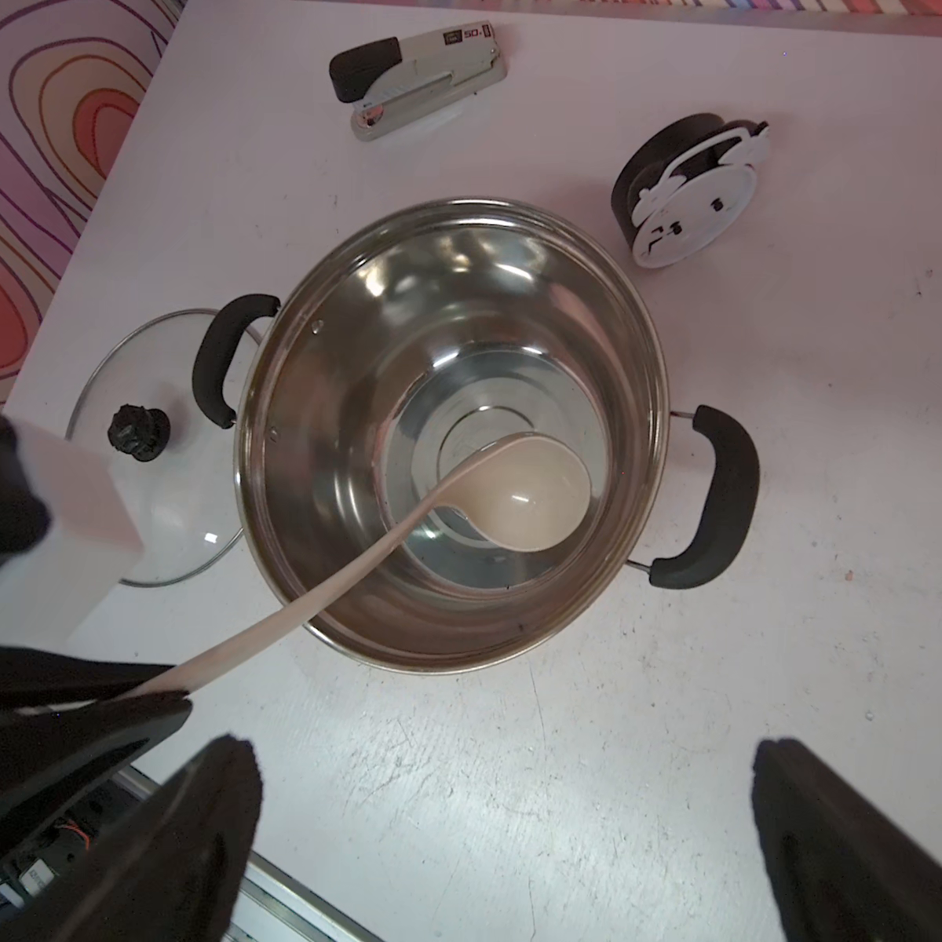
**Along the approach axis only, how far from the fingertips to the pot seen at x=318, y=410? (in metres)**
0.298 metres

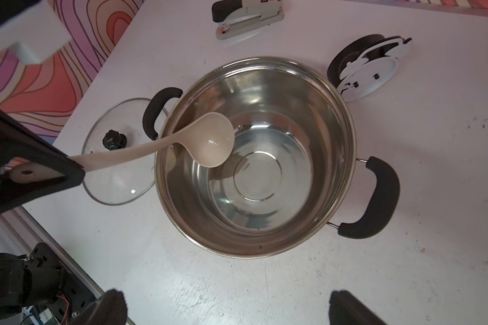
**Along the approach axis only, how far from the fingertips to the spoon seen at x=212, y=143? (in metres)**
0.284 metres

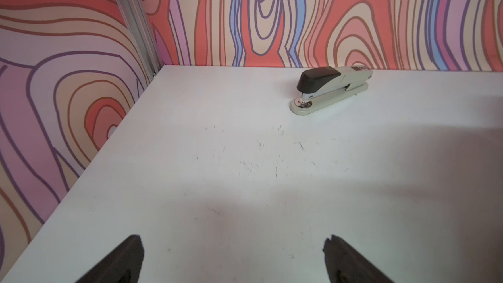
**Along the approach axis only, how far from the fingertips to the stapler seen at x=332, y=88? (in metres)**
0.238 metres

